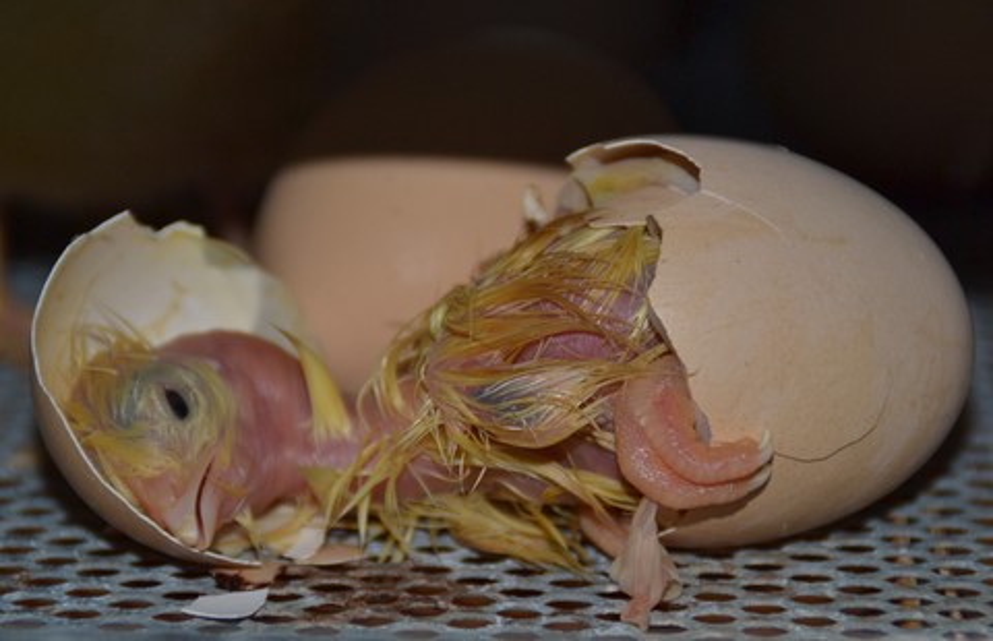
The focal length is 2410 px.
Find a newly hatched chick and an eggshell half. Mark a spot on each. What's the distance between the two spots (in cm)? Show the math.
Newly hatched chick: pixel (437, 418), depth ≈ 25.5 cm
Eggshell half: pixel (793, 323), depth ≈ 24.5 cm
Difference across the image ≈ 3.8 cm
Depth difference = 25.5 − 24.5 = 1.0 cm
Straight-line distance = √(difference across the image² + depth difference²) = √(3.8² + 1.0²) = 3.9 cm
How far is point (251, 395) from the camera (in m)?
0.27
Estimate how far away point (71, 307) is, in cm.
27.2
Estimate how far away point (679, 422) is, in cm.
24.3
